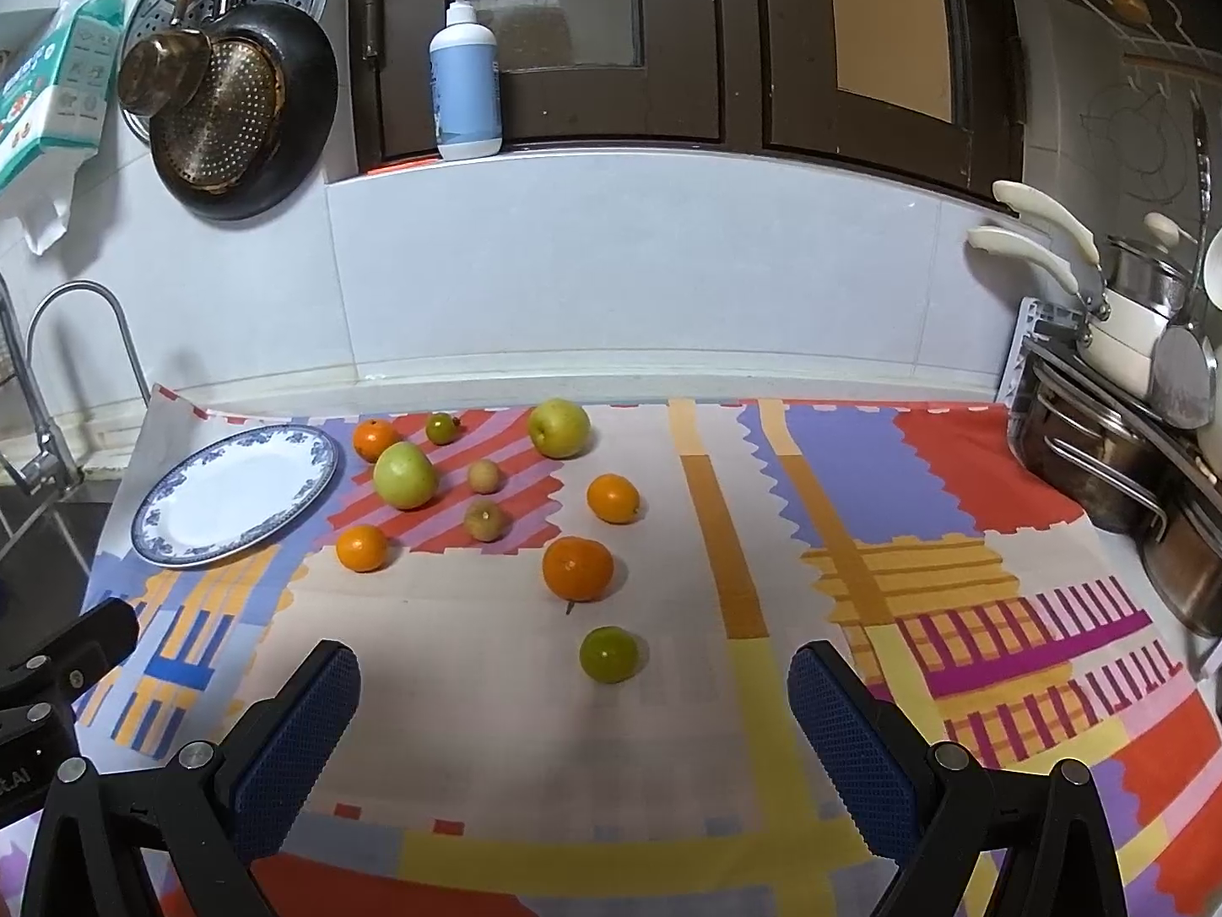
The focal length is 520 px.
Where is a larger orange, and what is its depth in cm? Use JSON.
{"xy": [578, 569], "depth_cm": 28.8}
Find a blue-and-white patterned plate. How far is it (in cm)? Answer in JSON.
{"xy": [246, 485], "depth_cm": 42.4}
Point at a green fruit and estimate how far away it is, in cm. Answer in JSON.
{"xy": [405, 477], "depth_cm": 36.3}
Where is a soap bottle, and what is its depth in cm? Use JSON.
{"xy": [466, 100], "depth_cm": 34.9}
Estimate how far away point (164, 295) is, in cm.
43.1
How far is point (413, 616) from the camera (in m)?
0.298
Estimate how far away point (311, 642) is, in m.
0.278
